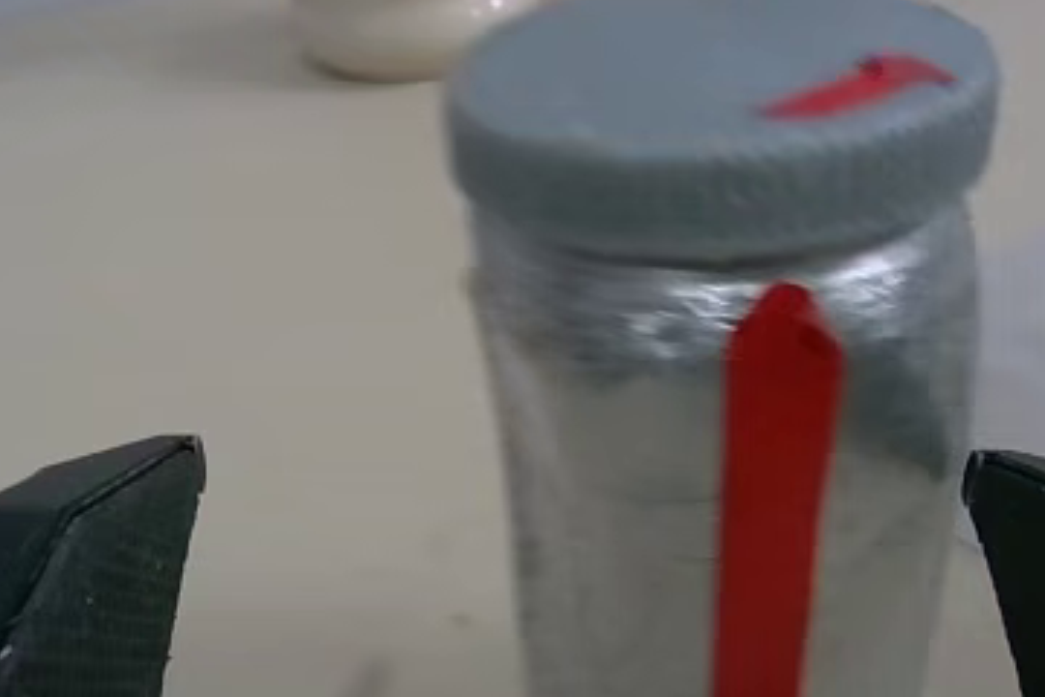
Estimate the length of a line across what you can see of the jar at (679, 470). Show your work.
Actual size ≈ 3.8 cm
Opposite edges: (506, 470), (956, 470)
Apparent size = 956 - 506 = 450 px
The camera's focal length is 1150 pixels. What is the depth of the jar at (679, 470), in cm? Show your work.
Distance = focal length × actual size / apparent size = 1150 × 3.8 / 450 = 9.7 cm
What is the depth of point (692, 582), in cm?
9.5
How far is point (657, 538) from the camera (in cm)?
9.3
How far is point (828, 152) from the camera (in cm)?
7.4
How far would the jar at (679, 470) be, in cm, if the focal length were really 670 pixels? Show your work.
Distance = focal length × actual size / apparent size = 670 × 3.8 / 450 = 5.7 cm
